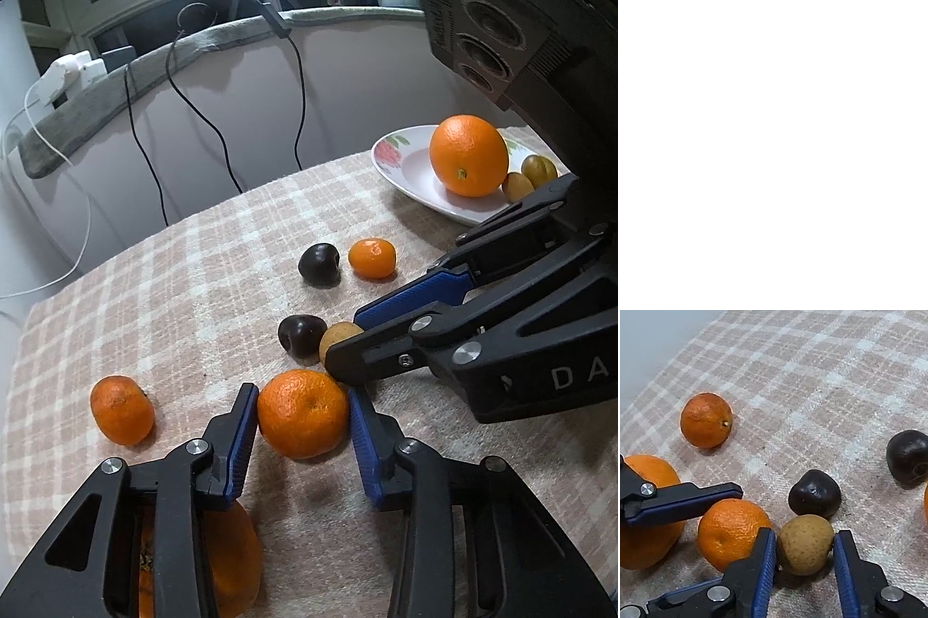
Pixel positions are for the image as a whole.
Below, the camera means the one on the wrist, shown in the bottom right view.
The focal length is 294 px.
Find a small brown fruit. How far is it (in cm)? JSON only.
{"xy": [805, 544], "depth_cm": 11.6}
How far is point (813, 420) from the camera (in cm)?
17.9
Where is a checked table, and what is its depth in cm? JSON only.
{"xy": [917, 363], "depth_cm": 17.0}
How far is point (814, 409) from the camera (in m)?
0.184
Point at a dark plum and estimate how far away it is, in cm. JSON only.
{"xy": [815, 493], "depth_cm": 13.2}
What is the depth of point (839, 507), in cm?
14.2
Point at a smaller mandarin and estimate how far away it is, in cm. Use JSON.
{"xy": [706, 421], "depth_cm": 18.8}
